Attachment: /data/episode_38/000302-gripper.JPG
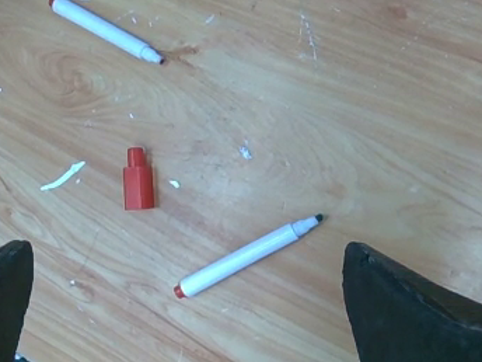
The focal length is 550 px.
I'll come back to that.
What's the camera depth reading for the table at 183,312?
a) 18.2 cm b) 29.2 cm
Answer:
b
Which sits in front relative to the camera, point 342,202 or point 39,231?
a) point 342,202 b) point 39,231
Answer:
a
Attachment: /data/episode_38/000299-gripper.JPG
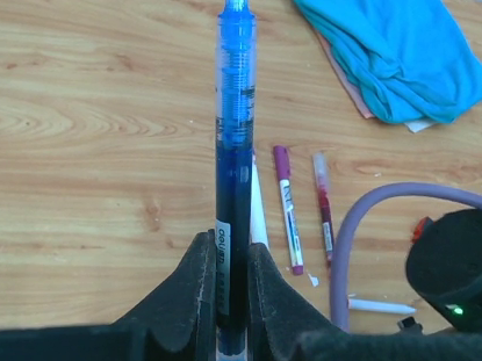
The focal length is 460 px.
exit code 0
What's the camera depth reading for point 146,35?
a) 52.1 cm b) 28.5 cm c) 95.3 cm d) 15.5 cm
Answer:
a
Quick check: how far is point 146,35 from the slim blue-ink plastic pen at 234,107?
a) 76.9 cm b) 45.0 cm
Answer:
b
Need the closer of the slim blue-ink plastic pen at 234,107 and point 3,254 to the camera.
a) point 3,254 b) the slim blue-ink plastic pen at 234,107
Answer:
b
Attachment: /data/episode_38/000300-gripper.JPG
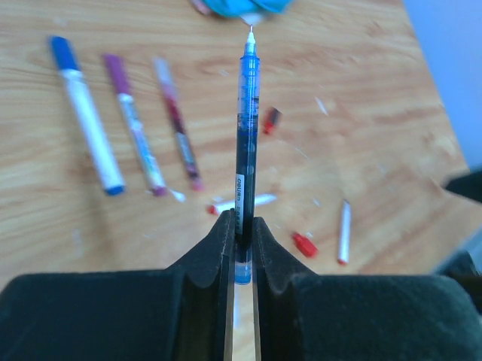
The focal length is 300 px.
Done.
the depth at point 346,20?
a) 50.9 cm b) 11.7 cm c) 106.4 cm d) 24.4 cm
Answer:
a
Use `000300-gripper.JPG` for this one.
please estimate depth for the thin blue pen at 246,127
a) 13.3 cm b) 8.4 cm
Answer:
a
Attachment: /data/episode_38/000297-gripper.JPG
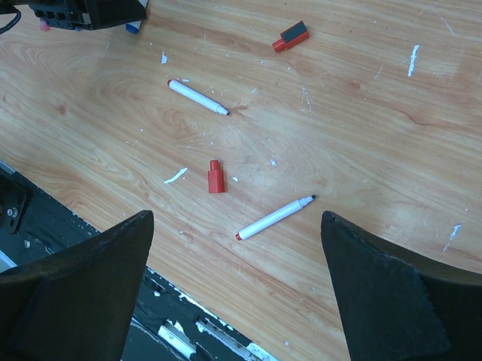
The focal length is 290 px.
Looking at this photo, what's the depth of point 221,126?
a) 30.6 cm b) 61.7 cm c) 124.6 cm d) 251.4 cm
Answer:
a
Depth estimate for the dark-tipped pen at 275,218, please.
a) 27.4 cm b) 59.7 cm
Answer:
a
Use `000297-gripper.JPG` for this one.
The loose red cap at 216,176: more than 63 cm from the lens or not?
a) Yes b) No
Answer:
b
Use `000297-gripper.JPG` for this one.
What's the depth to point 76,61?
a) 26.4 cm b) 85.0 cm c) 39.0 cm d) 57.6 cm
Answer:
c
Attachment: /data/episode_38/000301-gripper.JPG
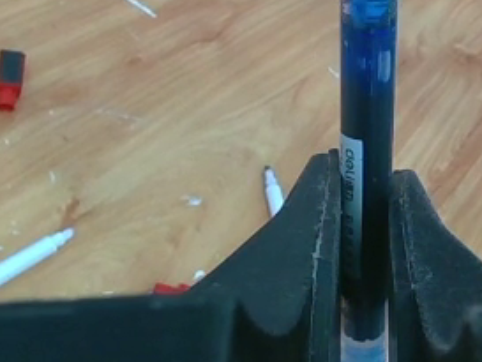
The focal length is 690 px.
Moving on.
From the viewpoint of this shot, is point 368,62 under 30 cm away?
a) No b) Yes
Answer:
b
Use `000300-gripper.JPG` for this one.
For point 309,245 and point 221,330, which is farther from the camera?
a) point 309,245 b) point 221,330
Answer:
a
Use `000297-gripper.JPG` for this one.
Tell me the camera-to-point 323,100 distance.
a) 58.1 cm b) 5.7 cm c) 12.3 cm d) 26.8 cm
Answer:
d
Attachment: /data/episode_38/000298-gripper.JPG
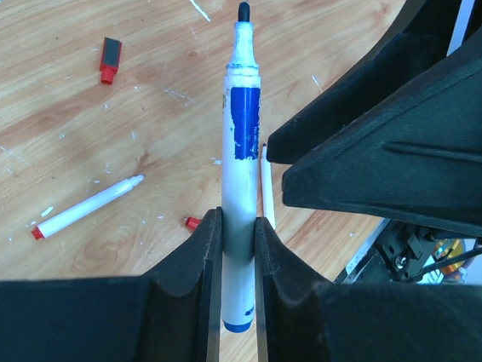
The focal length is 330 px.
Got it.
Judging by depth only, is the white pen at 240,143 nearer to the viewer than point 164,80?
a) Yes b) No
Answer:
a
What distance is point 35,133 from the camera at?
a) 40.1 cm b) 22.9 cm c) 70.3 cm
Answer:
b
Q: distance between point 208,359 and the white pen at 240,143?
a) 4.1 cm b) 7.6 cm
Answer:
b
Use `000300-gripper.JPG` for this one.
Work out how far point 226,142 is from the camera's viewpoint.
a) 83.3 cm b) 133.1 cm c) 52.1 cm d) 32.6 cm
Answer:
d
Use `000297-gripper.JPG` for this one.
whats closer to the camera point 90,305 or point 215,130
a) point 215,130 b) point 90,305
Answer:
b
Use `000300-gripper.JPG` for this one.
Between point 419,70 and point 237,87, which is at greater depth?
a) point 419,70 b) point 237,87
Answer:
a
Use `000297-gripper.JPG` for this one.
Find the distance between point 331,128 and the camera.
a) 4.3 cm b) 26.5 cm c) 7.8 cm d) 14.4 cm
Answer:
b
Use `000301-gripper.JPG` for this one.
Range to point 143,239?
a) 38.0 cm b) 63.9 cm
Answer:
a
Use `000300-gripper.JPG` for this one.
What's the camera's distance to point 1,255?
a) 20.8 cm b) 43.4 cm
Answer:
a
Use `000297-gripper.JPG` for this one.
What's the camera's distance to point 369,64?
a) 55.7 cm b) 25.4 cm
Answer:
b
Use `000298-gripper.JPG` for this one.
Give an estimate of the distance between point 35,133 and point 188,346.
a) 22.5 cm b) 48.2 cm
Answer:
a
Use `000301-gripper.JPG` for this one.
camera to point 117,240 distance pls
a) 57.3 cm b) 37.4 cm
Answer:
b
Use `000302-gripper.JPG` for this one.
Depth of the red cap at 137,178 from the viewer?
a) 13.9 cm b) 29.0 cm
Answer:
b
